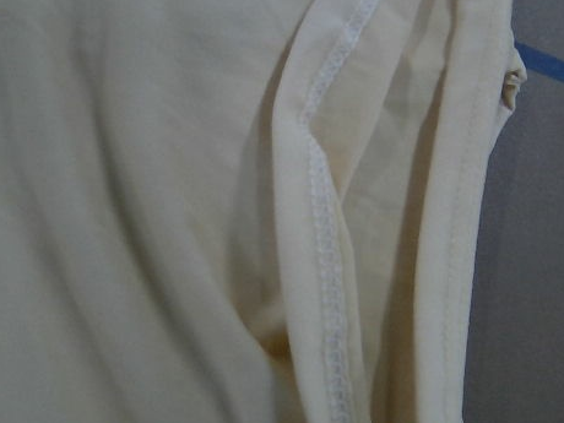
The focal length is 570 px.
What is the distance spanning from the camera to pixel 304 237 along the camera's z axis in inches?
7.11

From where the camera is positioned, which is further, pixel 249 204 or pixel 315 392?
pixel 249 204

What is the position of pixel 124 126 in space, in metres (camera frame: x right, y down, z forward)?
(-0.052, -0.028, 0.186)

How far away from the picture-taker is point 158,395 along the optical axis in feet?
0.563

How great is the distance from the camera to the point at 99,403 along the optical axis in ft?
0.558

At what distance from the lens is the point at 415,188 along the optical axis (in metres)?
0.209

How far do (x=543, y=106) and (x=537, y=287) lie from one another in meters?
0.076

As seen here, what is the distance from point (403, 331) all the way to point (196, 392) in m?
0.072

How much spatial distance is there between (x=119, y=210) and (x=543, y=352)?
15.8cm

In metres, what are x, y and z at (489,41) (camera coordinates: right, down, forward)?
(0.081, -0.066, 0.220)

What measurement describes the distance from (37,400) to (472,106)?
6.99 inches

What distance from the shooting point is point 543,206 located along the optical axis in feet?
0.726

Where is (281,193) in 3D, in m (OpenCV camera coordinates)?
(0.000, -0.006, 0.185)

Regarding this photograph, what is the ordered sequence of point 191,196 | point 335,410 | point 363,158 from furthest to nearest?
point 363,158 → point 191,196 → point 335,410

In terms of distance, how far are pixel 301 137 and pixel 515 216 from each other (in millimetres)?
91

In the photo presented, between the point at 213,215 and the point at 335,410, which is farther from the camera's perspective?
the point at 213,215

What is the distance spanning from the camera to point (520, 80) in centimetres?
22.3

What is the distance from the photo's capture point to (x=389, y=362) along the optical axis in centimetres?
19.2

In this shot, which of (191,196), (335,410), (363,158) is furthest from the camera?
(363,158)

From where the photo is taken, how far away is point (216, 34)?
0.654 ft

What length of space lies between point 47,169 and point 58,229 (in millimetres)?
20

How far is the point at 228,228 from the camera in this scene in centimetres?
18.8

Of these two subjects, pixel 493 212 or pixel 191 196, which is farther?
pixel 493 212
